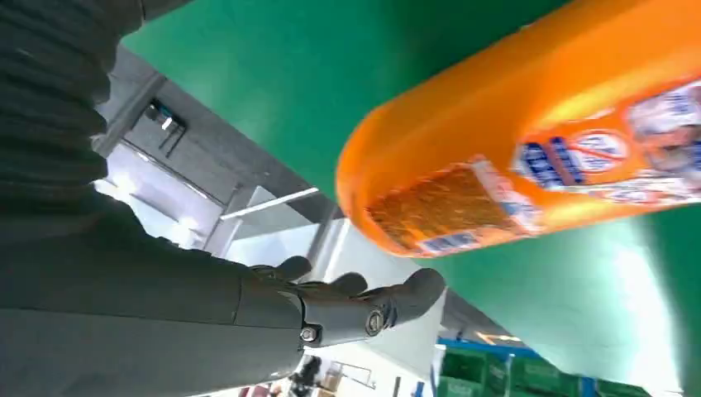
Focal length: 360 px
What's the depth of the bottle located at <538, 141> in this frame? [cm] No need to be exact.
12 centimeters
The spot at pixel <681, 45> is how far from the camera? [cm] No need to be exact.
9 centimeters
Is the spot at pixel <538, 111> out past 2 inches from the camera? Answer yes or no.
yes
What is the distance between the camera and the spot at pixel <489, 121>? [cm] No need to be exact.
13 centimeters
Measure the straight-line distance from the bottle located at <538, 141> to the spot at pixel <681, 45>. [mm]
41 millimeters
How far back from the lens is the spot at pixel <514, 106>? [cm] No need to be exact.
12 centimeters
